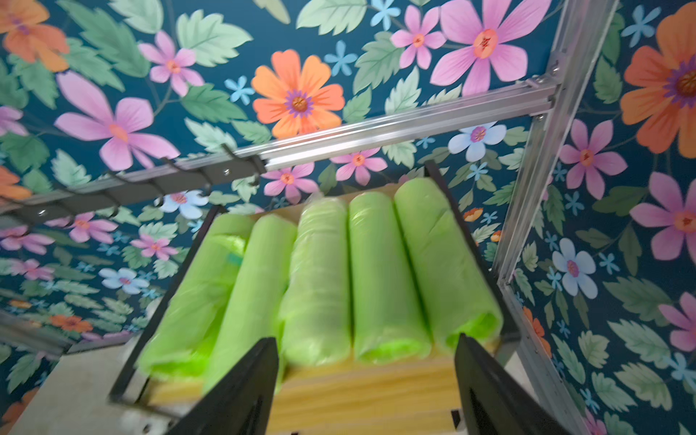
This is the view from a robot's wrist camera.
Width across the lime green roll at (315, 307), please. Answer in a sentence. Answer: I'd say 5 centimetres.
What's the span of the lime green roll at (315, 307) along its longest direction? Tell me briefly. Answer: About 13 centimetres.
